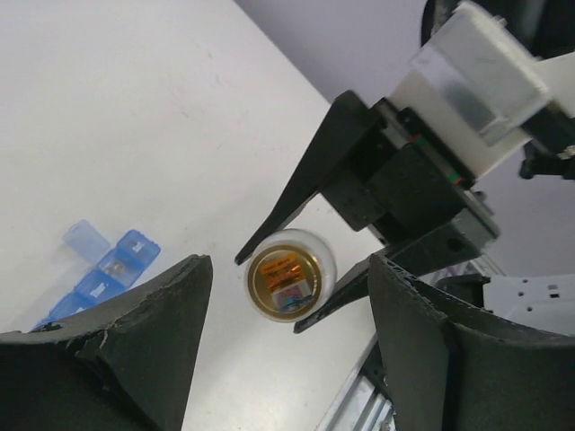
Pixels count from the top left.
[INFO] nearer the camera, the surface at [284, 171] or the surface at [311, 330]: The surface at [311, 330]
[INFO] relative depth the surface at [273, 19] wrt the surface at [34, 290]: 39.7 cm
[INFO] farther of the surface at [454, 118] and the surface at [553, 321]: The surface at [553, 321]
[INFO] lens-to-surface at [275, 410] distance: 38.0 cm
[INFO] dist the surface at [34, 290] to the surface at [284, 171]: 35.2 cm
